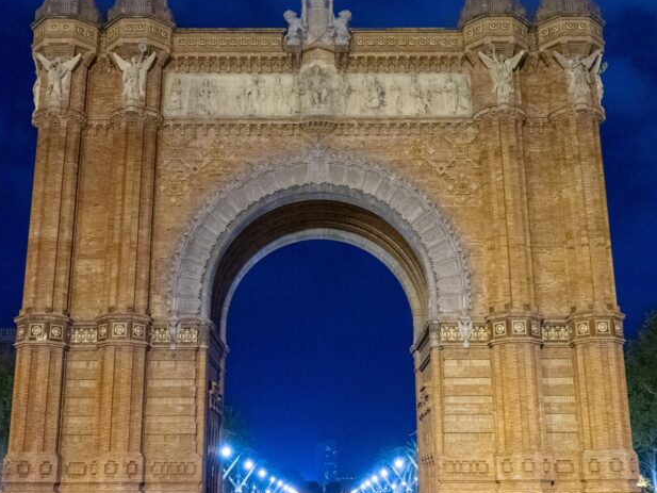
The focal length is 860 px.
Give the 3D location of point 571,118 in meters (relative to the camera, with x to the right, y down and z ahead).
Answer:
(8.11, -4.28, 28.98)

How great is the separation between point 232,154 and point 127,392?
8.73 meters

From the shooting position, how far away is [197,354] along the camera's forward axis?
27495mm

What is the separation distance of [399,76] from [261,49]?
4.95 metres

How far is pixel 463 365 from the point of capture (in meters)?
27.4

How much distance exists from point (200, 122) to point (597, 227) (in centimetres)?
1369

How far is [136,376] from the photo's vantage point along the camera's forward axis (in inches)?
1044

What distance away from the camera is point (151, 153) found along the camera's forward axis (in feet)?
94.8

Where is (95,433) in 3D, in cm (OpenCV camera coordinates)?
(-713, 572, 2630)

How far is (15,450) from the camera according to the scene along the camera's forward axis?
2572 centimetres

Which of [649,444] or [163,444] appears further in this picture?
[649,444]

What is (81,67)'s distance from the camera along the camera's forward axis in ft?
97.0

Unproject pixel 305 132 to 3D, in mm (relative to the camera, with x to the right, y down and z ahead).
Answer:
(-807, -3914, 29632)

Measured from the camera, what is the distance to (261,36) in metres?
30.3

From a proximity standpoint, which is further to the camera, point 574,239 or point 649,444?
point 649,444

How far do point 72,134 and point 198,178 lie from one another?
4.43 m

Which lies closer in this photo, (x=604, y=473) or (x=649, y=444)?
(x=604, y=473)

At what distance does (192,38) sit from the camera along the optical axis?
30.3 meters

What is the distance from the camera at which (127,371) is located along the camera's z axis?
2645 centimetres

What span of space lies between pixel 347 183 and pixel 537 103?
7177 mm

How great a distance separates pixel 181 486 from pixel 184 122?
39.6 ft
